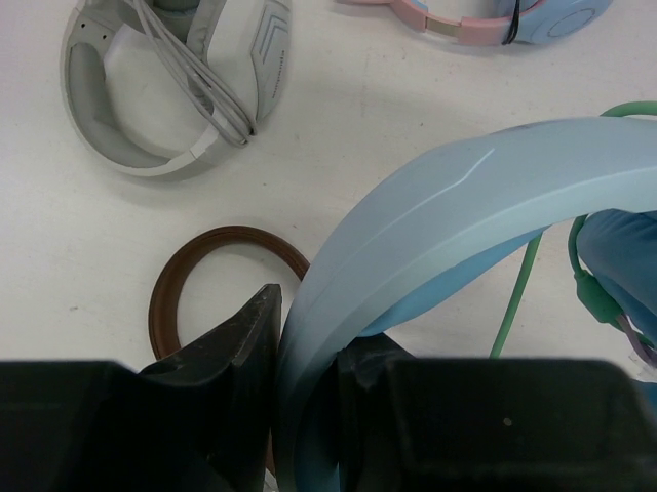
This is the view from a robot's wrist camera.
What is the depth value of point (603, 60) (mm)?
352 millimetres
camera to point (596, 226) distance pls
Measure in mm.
137 millimetres
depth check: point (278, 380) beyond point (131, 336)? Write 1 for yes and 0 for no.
0
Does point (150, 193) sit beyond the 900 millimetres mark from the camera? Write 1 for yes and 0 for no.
0
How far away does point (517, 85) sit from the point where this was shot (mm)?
357 millimetres
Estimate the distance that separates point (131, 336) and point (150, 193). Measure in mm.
137 millimetres
